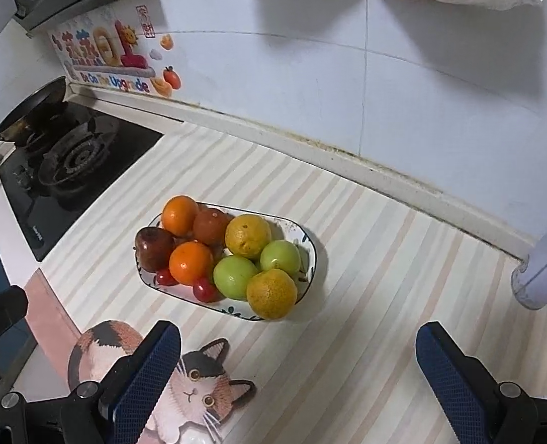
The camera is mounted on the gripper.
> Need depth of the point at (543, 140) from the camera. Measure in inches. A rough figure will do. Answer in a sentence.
It's 10 inches away.
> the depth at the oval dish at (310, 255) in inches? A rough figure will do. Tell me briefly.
Roughly 16 inches.
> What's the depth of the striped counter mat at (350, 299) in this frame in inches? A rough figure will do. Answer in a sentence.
That's 16 inches.
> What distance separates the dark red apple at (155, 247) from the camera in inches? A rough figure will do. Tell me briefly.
Somewhere near 16 inches.
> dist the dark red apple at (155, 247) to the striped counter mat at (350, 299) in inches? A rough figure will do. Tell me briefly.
Somewhere around 11 inches.
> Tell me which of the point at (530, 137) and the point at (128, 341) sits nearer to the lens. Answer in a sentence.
The point at (530, 137) is in front.
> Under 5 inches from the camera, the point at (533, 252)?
No
